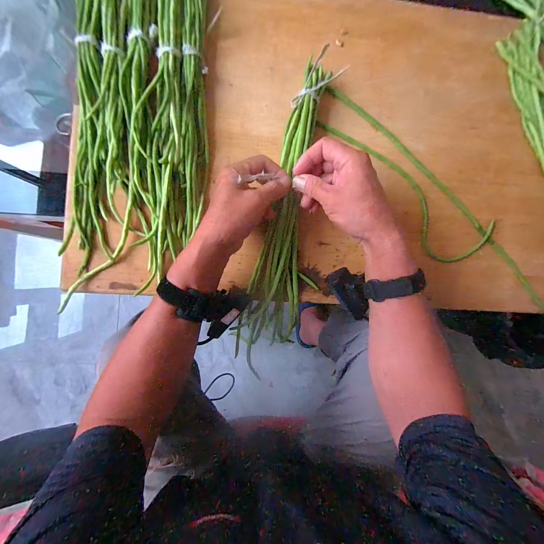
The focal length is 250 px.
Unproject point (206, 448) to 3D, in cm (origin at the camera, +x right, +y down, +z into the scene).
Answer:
(-10.4, 27.7, 39.1)

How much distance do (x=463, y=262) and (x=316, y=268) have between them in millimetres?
245

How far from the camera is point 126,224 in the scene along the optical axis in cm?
35.8

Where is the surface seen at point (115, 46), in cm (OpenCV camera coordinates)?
(-22.0, -31.6, 34.8)

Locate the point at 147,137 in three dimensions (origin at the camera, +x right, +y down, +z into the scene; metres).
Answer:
(-0.181, -0.196, 0.362)

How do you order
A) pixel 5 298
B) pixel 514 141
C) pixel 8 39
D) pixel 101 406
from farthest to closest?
pixel 5 298 → pixel 514 141 → pixel 8 39 → pixel 101 406

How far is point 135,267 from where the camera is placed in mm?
372

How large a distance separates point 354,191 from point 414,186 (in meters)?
0.190

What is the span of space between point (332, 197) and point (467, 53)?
39.7 cm

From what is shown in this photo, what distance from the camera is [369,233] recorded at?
272mm

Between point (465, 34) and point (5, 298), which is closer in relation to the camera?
point (465, 34)

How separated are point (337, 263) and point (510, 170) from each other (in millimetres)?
330

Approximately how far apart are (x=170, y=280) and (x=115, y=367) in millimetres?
111

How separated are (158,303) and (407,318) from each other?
282mm

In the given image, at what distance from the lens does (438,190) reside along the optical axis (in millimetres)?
393

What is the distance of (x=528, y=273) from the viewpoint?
419 mm

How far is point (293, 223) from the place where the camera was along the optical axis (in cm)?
36.2

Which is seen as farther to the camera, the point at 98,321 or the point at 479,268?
the point at 98,321

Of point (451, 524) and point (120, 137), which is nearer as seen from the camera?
point (451, 524)

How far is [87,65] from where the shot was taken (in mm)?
349

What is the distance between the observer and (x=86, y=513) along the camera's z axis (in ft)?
0.691

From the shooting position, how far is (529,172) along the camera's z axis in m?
0.411

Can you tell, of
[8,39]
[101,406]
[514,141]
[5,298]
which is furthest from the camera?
[5,298]
